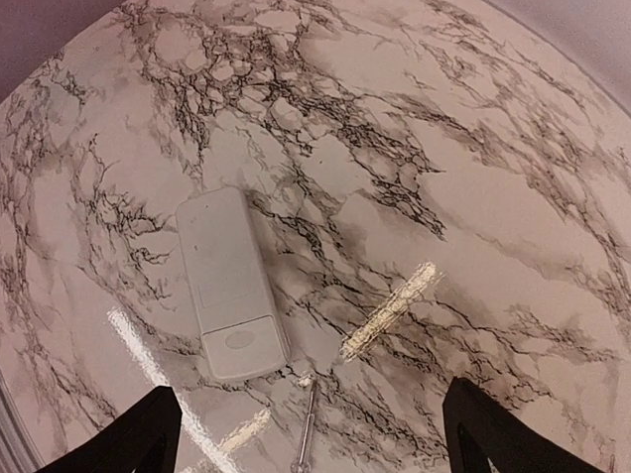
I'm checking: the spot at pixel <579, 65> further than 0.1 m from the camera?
Yes.
